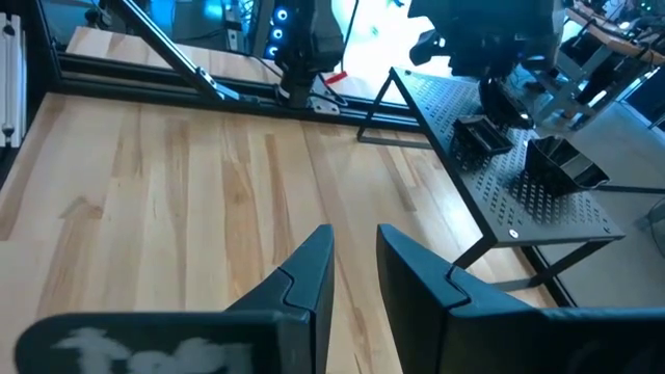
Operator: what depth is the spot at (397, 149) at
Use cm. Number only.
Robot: 65.8
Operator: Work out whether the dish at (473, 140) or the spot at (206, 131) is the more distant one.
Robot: spot at (206, 131)
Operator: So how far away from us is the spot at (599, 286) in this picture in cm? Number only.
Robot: 190.0
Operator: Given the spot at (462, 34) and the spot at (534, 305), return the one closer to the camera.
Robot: spot at (462, 34)
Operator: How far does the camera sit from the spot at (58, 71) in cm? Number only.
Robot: 46.0
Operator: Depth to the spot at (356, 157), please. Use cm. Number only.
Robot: 60.0
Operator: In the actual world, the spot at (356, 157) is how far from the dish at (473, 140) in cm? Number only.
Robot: 21.6
